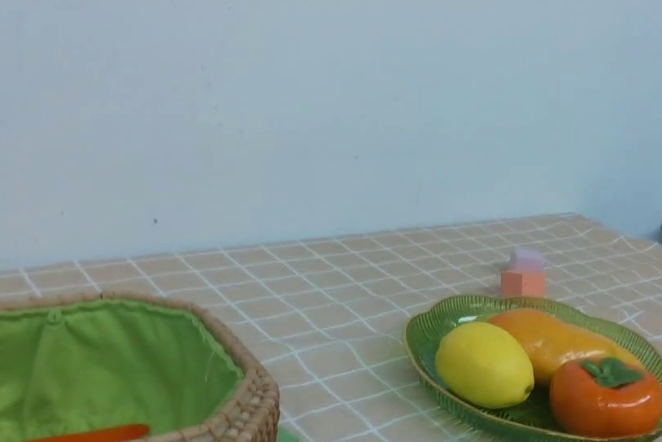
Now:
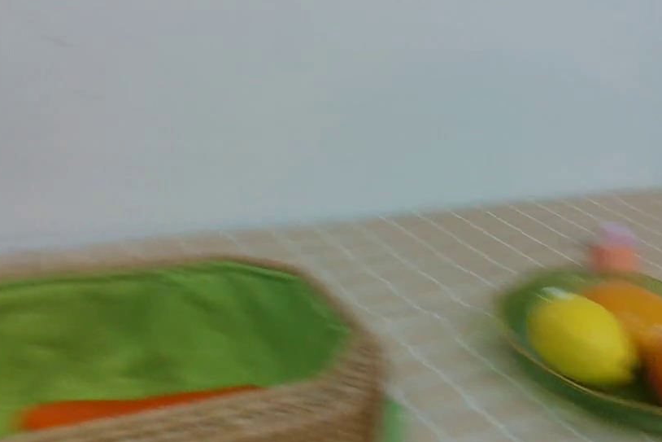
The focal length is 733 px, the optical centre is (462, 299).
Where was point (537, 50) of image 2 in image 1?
[450, 79]
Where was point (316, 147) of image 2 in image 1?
[225, 173]
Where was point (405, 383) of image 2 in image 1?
[309, 415]
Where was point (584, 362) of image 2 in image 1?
[488, 388]
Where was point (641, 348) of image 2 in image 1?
[544, 374]
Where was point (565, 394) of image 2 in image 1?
[469, 422]
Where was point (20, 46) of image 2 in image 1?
out of view
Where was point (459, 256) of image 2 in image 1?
[372, 282]
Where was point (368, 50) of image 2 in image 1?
[278, 77]
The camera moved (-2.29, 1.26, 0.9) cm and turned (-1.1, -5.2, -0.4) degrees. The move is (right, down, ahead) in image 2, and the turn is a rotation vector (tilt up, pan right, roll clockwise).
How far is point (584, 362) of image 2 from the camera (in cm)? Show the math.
Match in image 1: (488, 388)
Lens distortion: small
With the camera's turn undone = (488, 388) rotated by (1.1, 5.2, 0.4) degrees = (554, 375)
Parallax in x = 554 - 584 = -30 px
Pixels from centre = 554 - 462 = 92 px
Depth = (focal length * move right - pixels from centre * move ahead) / parallax = (733 * (-2.29) - 92 * 0.9) / (-30) = (-1678.57 - 82.8) / (-30) = -1761.37 / (-30) = 58.7 cm
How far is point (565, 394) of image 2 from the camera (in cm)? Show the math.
Match in image 1: (469, 422)
Lens distortion: small
With the camera's turn undone = (469, 422) rotated by (1.1, 5.2, 0.4) degrees = (535, 408)
Parallax in x = 535 - 565 = -30 px
Pixels from centre = 535 - 462 = 73 px
Depth = (focal length * move right - pixels from centre * move ahead) / parallax = (733 * (-2.29) - 73 * 0.9) / (-30) = (-1678.57 - 65.7) / (-30) = -1744.27 / (-30) = 58.1 cm
